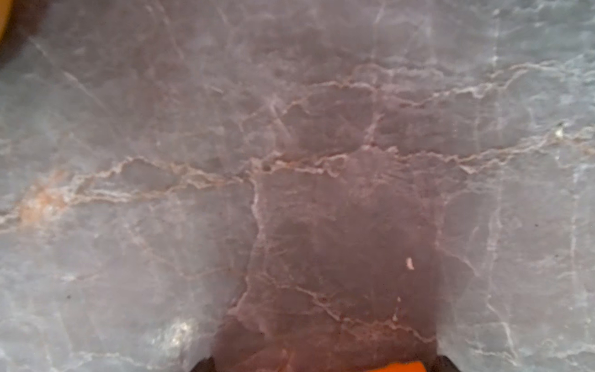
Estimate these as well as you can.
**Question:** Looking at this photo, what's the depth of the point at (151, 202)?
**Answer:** The point at (151, 202) lies at roughly 3.7 inches from the camera.

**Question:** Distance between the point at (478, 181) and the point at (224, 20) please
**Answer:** The vector from the point at (478, 181) to the point at (224, 20) has a length of 3.2 inches.

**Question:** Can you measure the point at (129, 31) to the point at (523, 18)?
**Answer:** The point at (523, 18) lies at a distance from the point at (129, 31) of about 4.1 inches.

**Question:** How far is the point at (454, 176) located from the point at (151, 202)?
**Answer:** Between the point at (454, 176) and the point at (151, 202), the distance is 3.5 inches.

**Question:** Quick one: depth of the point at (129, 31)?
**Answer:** Looking through the camera, the point at (129, 31) is about 3.5 inches away.

